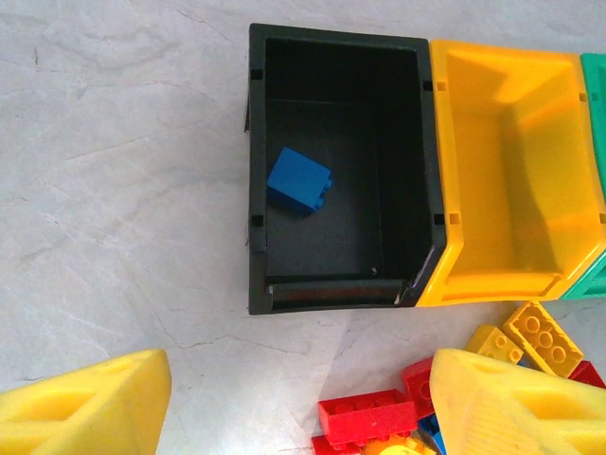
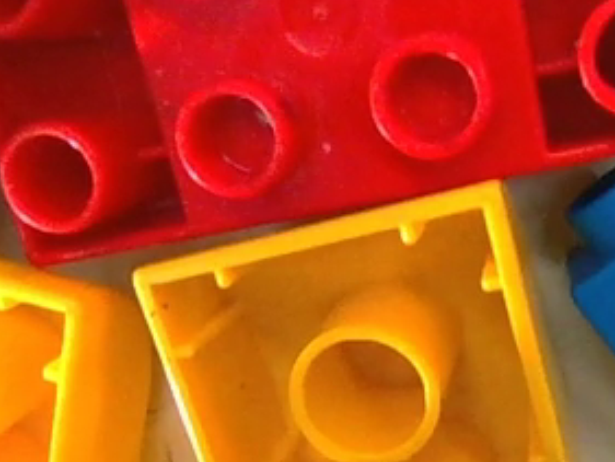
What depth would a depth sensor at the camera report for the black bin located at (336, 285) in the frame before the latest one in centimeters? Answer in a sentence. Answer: Judging by eye, the black bin located at (336, 285) in the frame before the latest one is 24.9 cm from the camera.
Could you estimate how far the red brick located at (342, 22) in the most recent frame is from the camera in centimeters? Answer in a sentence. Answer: The distance from the camera to the red brick located at (342, 22) in the most recent frame is 6.9 cm.
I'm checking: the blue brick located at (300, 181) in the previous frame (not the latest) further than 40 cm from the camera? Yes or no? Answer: No
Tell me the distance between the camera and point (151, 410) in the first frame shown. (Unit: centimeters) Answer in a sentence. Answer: Point (151, 410) in the first frame shown appears at a camera distance of 8.3 cm.
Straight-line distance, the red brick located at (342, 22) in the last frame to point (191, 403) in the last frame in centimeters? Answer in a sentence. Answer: The distance from the red brick located at (342, 22) in the last frame to point (191, 403) in the last frame is 3.5 cm.
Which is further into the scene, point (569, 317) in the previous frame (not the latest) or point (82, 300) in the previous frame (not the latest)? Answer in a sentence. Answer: Out of point (569, 317) in the previous frame (not the latest) and point (82, 300) in the previous frame (not the latest), the one further from the camera is point (569, 317) in the previous frame (not the latest).
